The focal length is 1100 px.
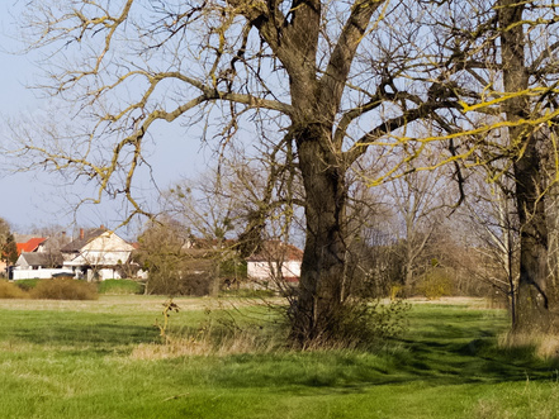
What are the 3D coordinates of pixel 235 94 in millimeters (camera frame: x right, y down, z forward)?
(-797, -2067, 19601)

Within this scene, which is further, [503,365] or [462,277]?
[462,277]

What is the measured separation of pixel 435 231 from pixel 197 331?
37.9 meters

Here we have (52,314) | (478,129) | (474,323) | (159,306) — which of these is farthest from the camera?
(159,306)

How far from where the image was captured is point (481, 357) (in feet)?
73.9

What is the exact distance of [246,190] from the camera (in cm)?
2083

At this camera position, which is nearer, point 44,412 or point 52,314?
point 44,412

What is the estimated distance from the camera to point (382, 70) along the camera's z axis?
15.8m

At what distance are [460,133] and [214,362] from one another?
9390 mm

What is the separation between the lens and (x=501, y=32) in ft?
38.6

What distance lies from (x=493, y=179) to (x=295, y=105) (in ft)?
33.4

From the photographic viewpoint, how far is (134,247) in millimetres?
21105

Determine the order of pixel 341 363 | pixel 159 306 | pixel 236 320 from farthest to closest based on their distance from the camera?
pixel 159 306, pixel 236 320, pixel 341 363

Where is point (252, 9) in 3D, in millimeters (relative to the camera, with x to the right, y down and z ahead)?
(-440, -3312, 18042)

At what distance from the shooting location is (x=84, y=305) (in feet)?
208

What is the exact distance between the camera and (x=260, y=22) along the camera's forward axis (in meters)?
19.9

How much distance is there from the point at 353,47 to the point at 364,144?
920cm

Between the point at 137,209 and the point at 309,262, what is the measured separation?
12.1ft

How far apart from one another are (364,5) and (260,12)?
16.8 ft

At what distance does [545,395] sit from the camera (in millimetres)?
13703

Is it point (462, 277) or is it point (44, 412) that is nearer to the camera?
point (44, 412)

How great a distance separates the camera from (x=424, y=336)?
3275 centimetres

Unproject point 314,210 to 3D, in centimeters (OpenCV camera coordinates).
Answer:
(66, 2, 2097)
